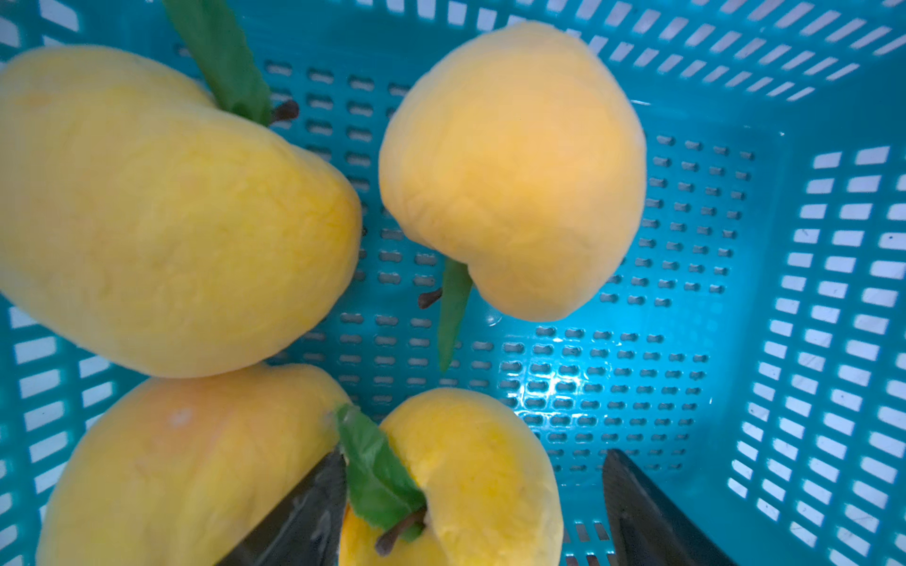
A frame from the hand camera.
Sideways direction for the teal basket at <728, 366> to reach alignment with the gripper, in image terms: left.
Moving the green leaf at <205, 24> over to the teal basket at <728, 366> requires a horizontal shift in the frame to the right.
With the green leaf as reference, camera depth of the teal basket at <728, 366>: farther.
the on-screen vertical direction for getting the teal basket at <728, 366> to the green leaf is up
